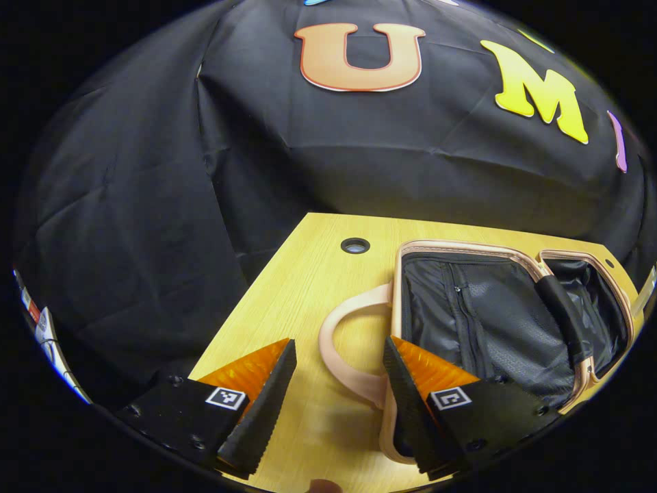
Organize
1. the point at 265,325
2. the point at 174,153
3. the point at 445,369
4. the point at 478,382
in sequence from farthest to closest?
the point at 174,153
the point at 265,325
the point at 445,369
the point at 478,382

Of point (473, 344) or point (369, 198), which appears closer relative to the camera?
point (473, 344)

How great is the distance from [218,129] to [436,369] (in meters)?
0.598

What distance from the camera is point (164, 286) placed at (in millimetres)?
426

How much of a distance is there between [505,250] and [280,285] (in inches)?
12.55

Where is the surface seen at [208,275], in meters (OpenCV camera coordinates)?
(-0.319, 0.085, 0.507)

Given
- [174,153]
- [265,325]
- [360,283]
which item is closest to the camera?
[265,325]

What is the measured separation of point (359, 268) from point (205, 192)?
1.371ft

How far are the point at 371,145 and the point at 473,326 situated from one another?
15.52 inches

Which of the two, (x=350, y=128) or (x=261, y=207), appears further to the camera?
(x=261, y=207)

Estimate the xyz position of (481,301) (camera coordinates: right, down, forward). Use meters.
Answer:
(0.168, 0.070, 0.189)

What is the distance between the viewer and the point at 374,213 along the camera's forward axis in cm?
47.7

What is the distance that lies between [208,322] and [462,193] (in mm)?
763

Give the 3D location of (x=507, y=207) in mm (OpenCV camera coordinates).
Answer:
(418, -109, 374)

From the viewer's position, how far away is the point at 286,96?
0.354 meters

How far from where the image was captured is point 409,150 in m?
0.373

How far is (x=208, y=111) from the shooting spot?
1.211 ft

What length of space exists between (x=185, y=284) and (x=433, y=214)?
641mm

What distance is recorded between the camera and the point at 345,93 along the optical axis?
13.04 inches

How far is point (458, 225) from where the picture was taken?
0.418 m

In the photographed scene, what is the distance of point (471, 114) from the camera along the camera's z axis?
0.285m

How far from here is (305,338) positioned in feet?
0.634
